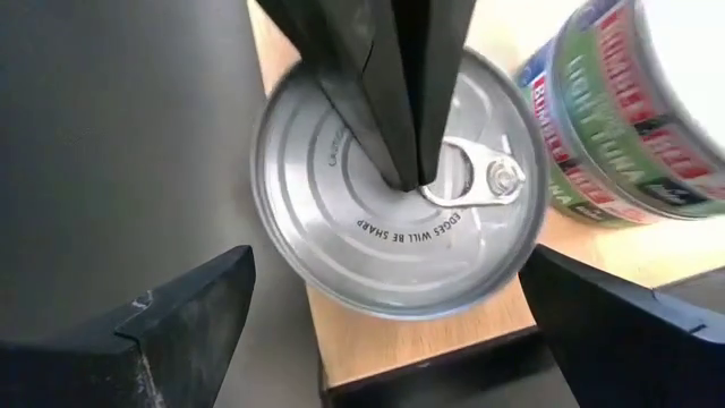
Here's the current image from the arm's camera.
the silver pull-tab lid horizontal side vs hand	right
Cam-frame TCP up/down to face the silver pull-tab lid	up
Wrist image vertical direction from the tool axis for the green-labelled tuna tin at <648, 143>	up
